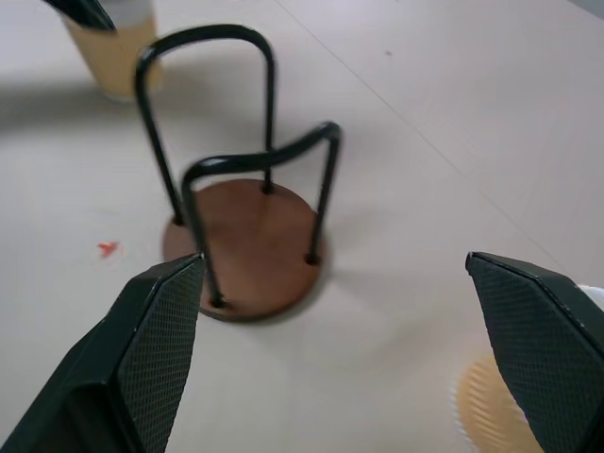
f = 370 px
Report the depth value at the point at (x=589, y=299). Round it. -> 3 inches
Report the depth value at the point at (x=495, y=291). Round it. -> 3 inches
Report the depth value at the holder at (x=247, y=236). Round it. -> 9 inches
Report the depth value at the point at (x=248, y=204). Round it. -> 10 inches
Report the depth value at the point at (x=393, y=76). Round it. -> 15 inches
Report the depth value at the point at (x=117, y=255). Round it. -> 9 inches
